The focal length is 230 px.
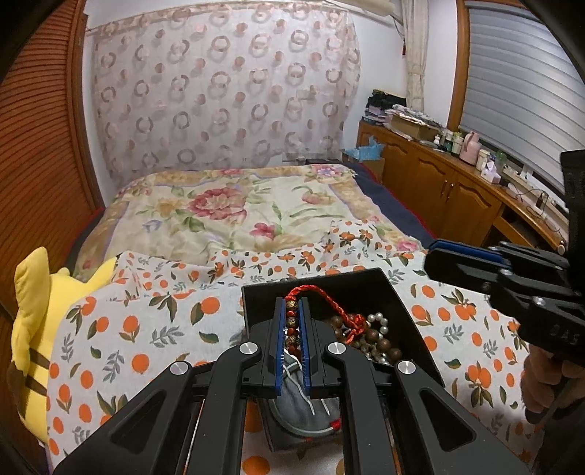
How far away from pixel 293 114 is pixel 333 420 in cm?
200.5

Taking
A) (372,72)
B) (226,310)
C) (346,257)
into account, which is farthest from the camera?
(372,72)

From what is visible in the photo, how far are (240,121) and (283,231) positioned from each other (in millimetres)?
1330

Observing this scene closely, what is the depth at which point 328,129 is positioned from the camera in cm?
181.8

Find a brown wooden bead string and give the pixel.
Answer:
[380,344]

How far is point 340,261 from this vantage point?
1.962 ft

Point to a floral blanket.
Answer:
(227, 212)

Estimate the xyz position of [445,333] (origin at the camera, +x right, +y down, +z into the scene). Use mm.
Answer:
(180, 99, 205)

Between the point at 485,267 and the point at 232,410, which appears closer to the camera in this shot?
the point at 232,410

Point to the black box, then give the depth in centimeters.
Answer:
(344, 285), 19.7 centimeters

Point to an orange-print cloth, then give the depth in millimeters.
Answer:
[146, 322], 194 millimeters

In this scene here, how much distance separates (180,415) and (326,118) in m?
2.114

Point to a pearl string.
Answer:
[380,322]

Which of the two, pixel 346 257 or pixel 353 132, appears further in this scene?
pixel 353 132

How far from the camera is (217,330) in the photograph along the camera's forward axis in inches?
7.88

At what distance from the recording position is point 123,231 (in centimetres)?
66.0

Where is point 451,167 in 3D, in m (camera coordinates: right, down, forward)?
(1.011, -0.519, 1.098)

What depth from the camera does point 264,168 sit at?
1.212 m

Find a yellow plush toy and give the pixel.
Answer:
(33, 329)

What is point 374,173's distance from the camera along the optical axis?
65.95 inches

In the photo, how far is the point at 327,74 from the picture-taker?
1.474m

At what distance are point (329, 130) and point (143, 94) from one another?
165.5 cm

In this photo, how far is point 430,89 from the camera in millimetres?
1328
